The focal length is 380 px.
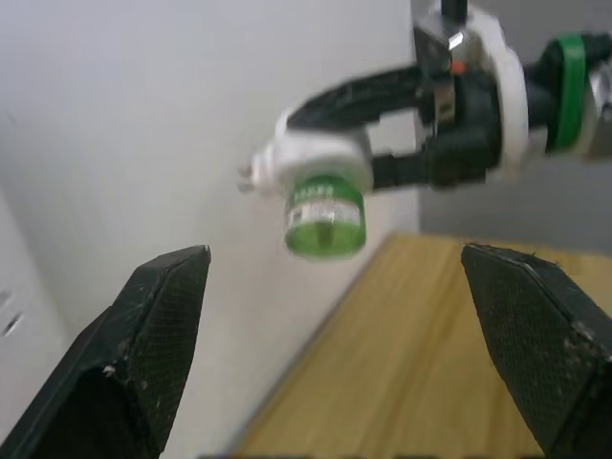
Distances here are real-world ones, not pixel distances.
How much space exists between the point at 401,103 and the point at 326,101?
3.3cm

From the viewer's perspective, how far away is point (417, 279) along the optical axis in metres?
0.513

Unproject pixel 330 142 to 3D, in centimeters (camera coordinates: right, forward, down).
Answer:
(1.2, 16.9, -3.8)

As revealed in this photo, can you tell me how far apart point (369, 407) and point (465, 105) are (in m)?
0.300

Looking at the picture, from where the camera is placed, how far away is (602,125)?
15.6 cm

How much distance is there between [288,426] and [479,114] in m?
0.329

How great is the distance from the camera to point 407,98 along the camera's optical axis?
16.4cm

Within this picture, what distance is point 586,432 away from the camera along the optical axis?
0.061 metres

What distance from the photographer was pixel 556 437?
6.5 cm

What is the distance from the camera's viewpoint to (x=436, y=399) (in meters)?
0.350

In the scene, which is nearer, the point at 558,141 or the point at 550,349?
the point at 550,349

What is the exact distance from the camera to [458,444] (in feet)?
1.018

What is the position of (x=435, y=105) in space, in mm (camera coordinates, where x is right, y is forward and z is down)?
(57, 162, -53)

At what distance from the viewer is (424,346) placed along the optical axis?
0.411 m

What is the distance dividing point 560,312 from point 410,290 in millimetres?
451

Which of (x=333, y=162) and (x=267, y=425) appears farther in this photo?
(x=267, y=425)

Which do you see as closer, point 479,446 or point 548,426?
point 548,426
